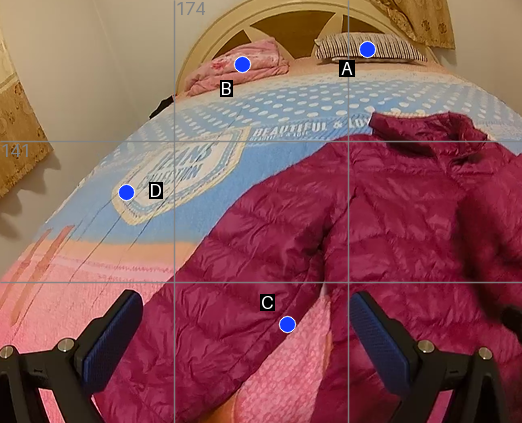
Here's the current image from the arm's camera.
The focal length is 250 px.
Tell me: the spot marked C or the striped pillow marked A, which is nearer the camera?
spot marked C

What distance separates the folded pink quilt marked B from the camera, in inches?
44.7

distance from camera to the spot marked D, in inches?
19.8

